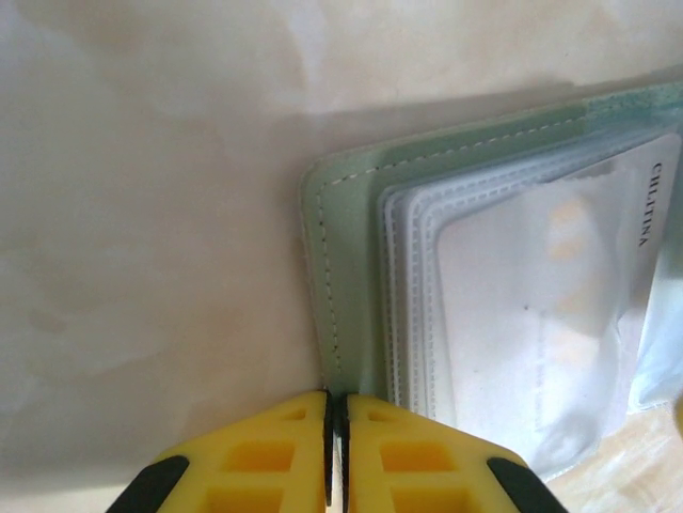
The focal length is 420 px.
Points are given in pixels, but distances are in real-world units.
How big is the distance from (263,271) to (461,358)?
1.74 inches

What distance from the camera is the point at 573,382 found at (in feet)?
0.346

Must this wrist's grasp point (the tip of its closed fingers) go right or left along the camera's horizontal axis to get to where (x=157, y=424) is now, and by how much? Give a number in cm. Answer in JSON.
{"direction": "left", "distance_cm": 3.4}

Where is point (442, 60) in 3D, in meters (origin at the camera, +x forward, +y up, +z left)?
(0.069, 0.033, -0.018)

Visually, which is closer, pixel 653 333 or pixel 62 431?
pixel 62 431

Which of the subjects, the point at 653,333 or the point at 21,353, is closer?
the point at 21,353

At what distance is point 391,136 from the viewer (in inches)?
2.81

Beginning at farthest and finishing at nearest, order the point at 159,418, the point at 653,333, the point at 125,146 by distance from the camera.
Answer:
the point at 653,333 → the point at 159,418 → the point at 125,146

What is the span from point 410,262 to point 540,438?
0.073 meters

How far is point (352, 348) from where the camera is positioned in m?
0.083

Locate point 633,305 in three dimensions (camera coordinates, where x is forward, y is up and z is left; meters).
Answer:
(0.108, -0.012, -0.078)

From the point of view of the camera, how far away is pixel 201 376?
78 millimetres

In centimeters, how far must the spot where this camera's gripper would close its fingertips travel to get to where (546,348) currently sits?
5.0

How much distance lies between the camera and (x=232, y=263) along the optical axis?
0.232ft

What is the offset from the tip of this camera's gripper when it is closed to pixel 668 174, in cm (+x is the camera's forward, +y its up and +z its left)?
(0.2, 5.4, -7.6)

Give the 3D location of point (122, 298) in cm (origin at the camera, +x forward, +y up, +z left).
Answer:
(6.6, -0.6, 3.4)

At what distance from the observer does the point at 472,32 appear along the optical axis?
69 millimetres

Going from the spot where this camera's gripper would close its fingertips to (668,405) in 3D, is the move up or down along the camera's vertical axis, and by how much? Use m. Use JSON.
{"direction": "down", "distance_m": 0.022}

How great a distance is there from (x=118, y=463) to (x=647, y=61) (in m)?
0.132

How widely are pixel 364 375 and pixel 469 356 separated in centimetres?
2.2

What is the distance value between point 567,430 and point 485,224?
7.4cm

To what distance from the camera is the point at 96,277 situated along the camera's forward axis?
63 millimetres

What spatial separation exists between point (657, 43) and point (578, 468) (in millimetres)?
145

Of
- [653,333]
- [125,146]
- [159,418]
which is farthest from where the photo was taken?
[653,333]

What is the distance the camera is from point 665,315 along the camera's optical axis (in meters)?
0.124

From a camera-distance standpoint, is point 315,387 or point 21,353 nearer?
point 21,353

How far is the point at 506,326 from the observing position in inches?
3.43
